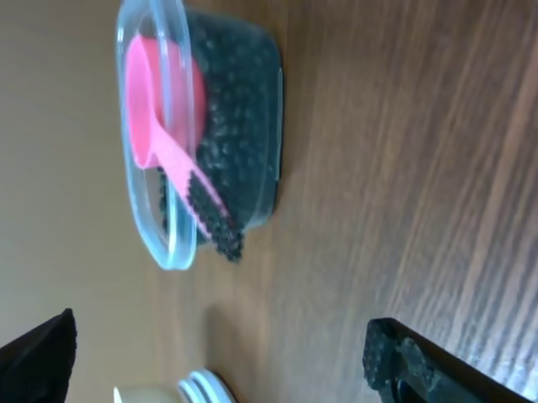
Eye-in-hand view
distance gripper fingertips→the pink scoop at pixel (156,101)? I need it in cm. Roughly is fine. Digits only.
12
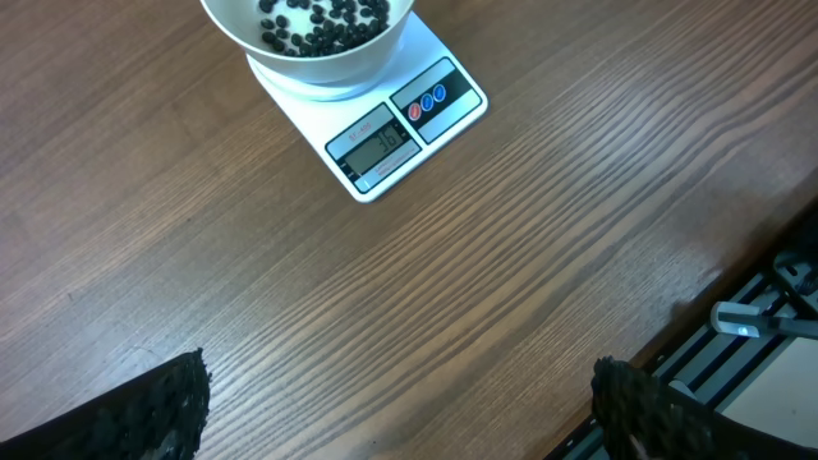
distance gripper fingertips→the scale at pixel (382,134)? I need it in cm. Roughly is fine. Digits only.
29
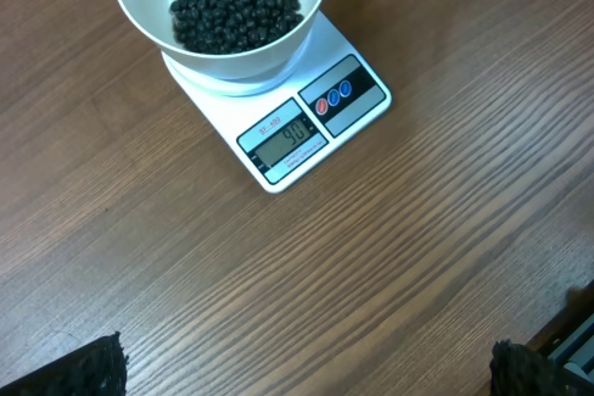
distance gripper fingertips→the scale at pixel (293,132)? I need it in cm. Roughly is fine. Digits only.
29
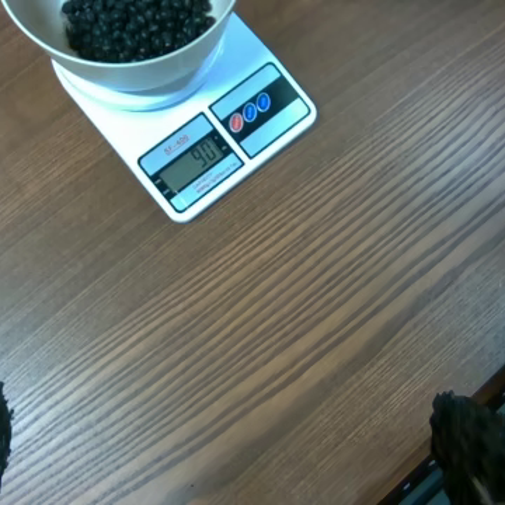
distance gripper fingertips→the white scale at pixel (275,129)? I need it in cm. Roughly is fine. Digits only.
31
